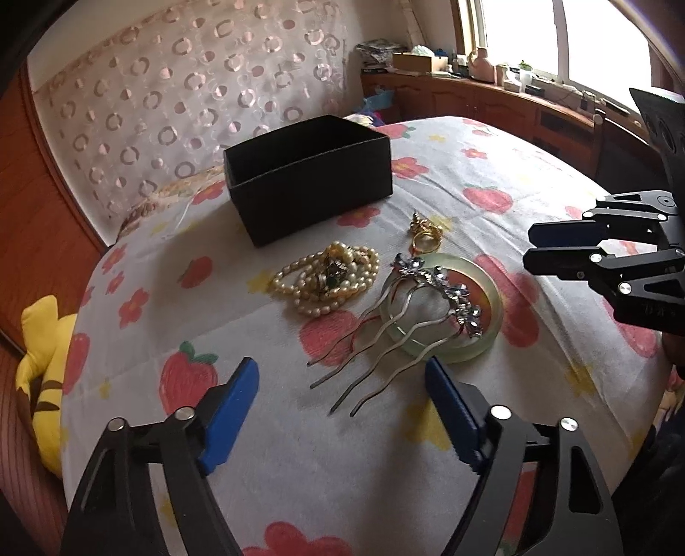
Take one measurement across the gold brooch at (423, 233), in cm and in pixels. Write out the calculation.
Actual span ≈ 2.4 cm
Opposite edges: (410, 234), (443, 232)
Span in pixels = √((443 − 410)² + (234 − 232)²) = 33 px
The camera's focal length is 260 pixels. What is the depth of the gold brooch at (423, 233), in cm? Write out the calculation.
Depth = focal length × actual span ÷ span in pixels = 260 × 2.4 ÷ 33 = 18.9 cm
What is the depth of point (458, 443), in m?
0.070
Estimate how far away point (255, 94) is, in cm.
146.7
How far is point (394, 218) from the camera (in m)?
0.199
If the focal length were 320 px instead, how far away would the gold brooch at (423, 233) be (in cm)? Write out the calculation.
Depth = focal length × actual span ÷ span in pixels = 320 × 2.4 ÷ 33 = 23.3 cm
